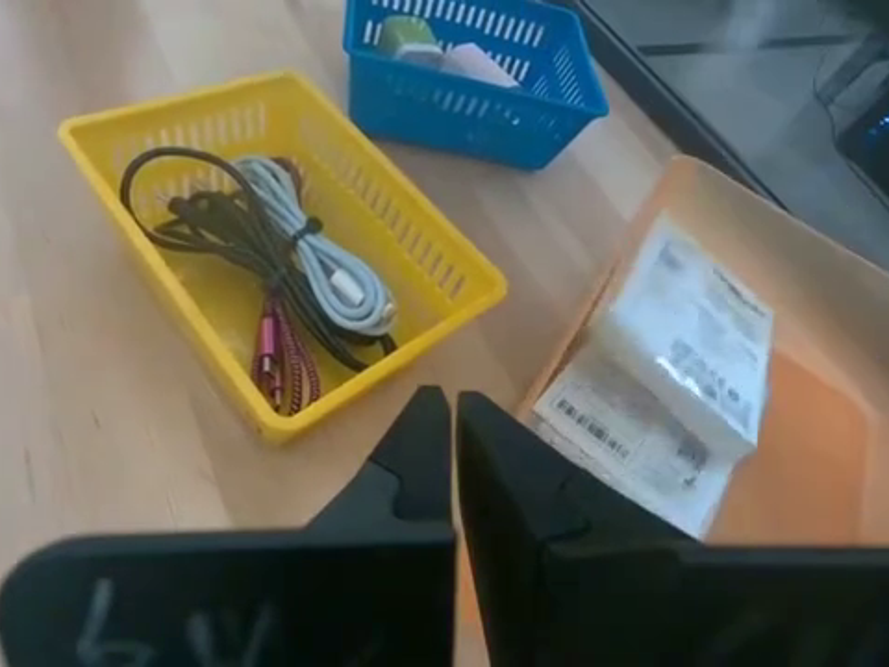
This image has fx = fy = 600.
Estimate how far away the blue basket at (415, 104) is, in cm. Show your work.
True span ~ 14.9 cm
Edges: (350, 85), (599, 85)
Apparent span = 599 - 350 = 249 px
Distance from the camera = focal length * true span / apparent span = 600 * 14.9 / 249 = 35.9 cm
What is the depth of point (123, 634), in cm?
3.7
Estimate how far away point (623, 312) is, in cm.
27.9
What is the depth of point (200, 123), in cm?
26.5
